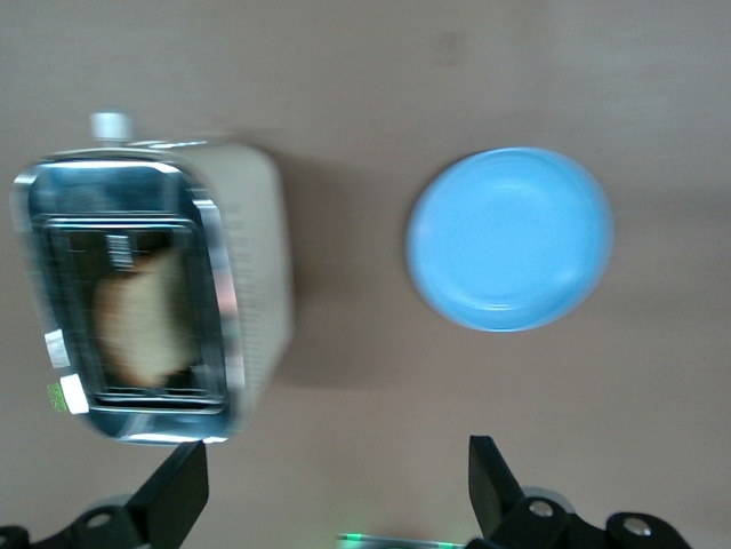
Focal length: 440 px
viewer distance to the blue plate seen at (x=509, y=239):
47.7 centimeters.
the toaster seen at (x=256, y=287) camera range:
39.0 centimeters.
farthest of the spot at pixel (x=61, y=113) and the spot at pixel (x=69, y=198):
The spot at pixel (x=61, y=113).
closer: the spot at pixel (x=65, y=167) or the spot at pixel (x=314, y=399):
The spot at pixel (x=65, y=167).
